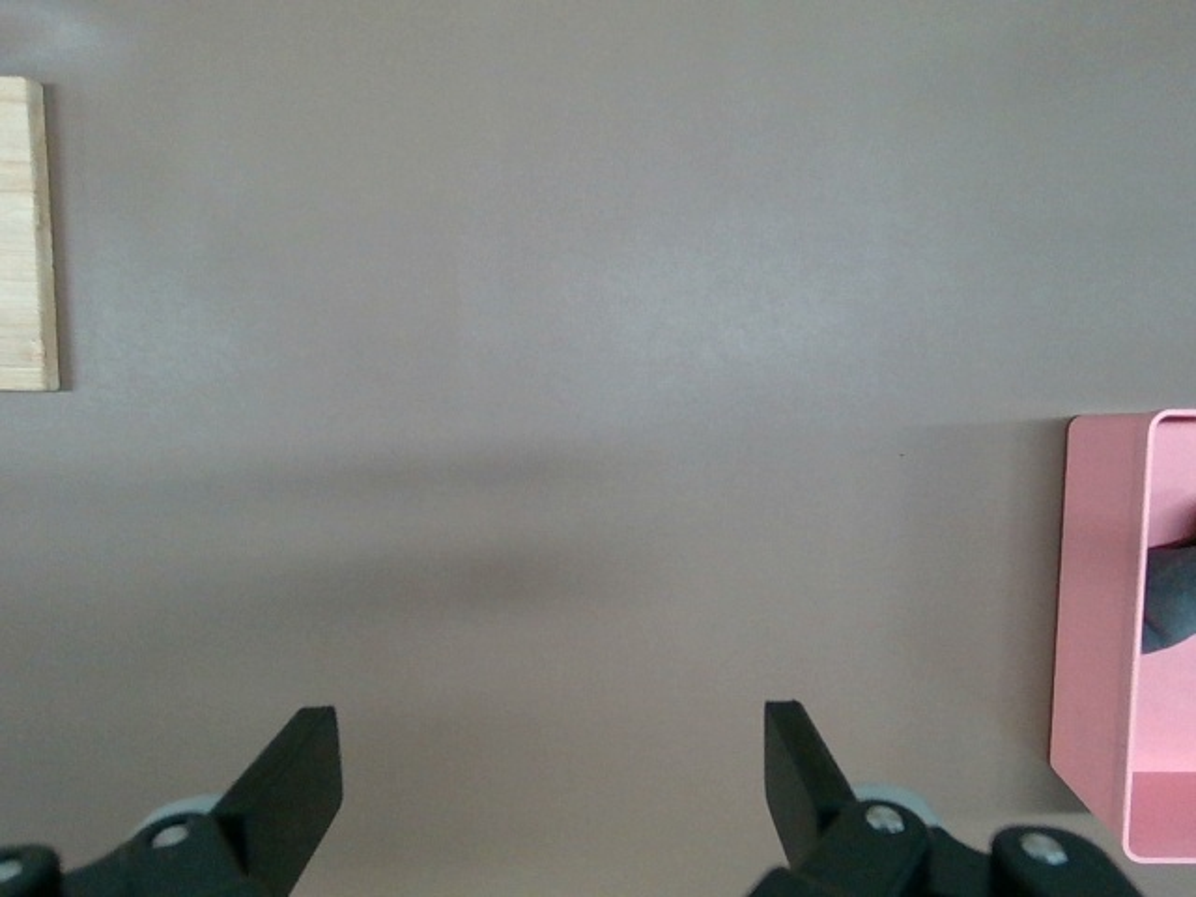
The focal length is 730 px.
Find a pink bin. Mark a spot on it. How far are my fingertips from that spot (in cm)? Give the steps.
Where the fingertips would meet: pixel (554, 714), depth ≈ 16.4 cm
Pink bin: pixel (1124, 727), depth ≈ 50.6 cm
Ahead = object depth - fingertip depth = 50.6 - 16.4 = 34.2 cm
Right of the fingertips ≈ 37.9 cm
Down from the fingertips ≈ 13.6 cm
Distance = √(ahead² + right² + down²) = √(34.2² + 37.9² + 13.6²) = 52.8 cm
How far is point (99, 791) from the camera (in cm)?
61.4
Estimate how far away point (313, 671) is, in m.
0.602
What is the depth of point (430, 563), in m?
0.593
